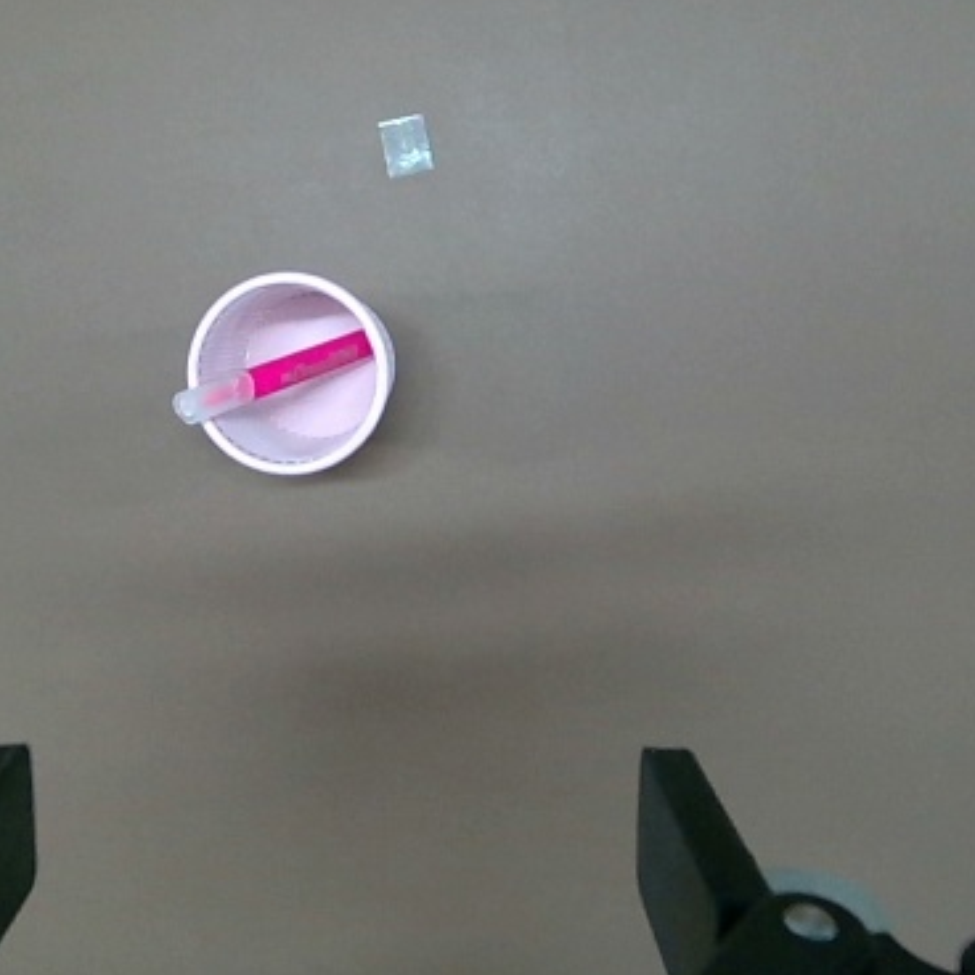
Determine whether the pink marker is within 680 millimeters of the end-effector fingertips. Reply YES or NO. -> YES.
